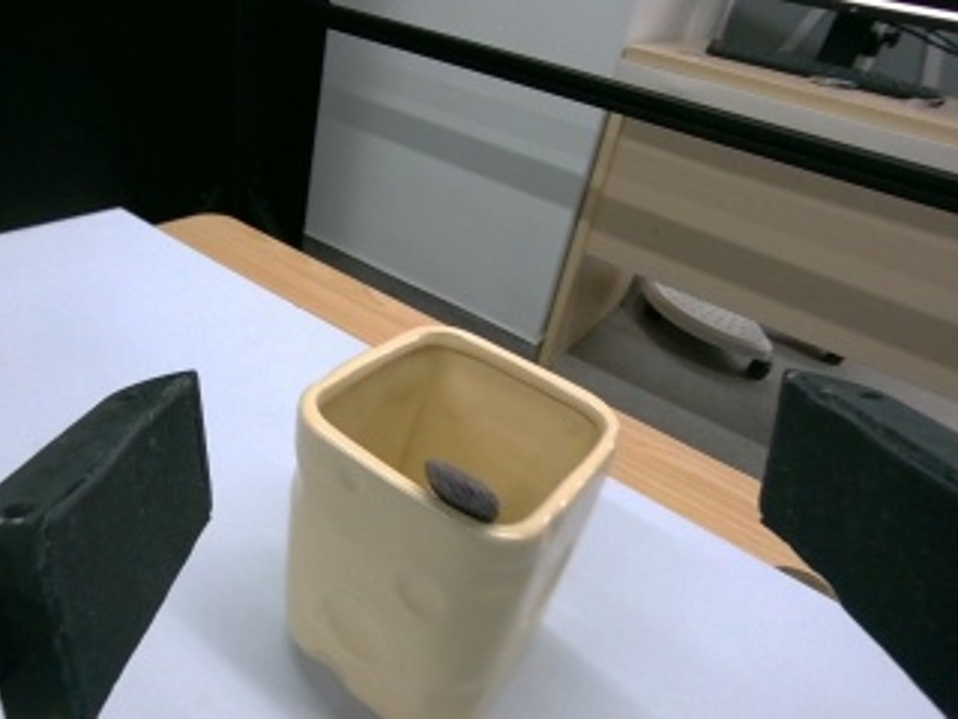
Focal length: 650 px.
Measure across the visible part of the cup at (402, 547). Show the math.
Actual size ≈ 12.4 cm
Edge pixels: (340, 677), (498, 348)
Size in the image = √((498 - 340)² + (677 - 348)²) = 365 px
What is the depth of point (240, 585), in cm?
25.9
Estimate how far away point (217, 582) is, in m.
0.259
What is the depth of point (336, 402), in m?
0.205
